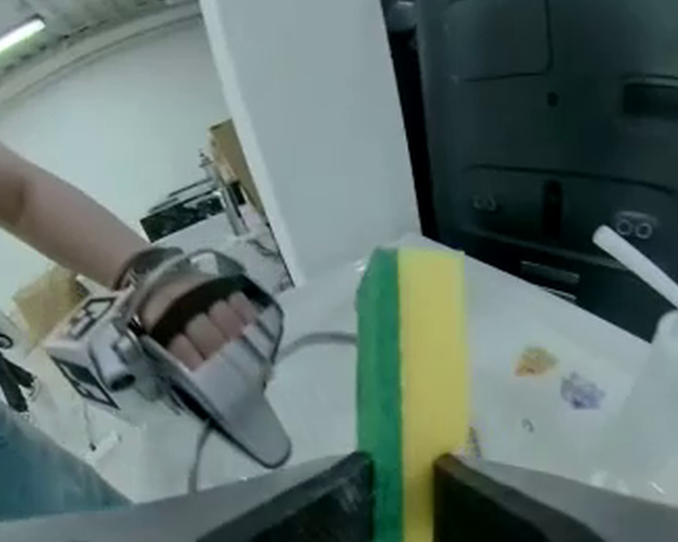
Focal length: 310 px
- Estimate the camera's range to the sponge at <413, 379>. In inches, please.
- The depth is 3.8 in.
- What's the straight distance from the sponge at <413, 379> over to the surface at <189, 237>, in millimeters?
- approx 1208 mm
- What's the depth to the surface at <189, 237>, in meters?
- 1.147 m from the camera.
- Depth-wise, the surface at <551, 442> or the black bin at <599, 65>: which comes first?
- The surface at <551, 442> is closer to the camera.
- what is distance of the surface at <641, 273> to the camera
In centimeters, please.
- Its depth is about 12.3 cm.
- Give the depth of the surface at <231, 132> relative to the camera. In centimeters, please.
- 141.5 cm from the camera.
